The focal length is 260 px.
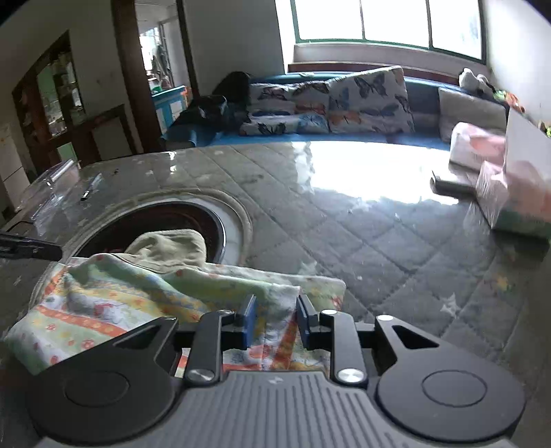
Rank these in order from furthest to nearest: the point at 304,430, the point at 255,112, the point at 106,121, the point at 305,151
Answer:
the point at 106,121 > the point at 255,112 > the point at 305,151 > the point at 304,430

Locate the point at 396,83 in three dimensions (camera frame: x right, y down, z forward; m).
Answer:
(0.817, -1.049, 1.354)

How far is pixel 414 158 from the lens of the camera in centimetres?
38.0

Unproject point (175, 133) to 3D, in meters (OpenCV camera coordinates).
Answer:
(-0.586, -0.616, 1.332)

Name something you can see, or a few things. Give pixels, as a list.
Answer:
- blue sofa [344,136]
- wide window [385,20]
- glass-topped table [344,220]

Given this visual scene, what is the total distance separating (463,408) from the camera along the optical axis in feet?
0.12

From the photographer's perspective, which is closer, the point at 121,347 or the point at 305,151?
the point at 121,347

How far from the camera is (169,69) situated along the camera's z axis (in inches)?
125.91

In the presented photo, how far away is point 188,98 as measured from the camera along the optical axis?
11.272ft

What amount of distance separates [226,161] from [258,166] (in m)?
0.07

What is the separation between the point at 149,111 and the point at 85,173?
7.280 ft

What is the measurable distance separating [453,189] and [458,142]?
128mm

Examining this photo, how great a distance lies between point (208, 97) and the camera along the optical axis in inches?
54.74

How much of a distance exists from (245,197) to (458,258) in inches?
10.30

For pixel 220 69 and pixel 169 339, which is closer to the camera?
pixel 169 339

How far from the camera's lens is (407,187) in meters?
0.31

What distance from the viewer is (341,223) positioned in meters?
0.27

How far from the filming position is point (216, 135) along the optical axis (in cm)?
159.7
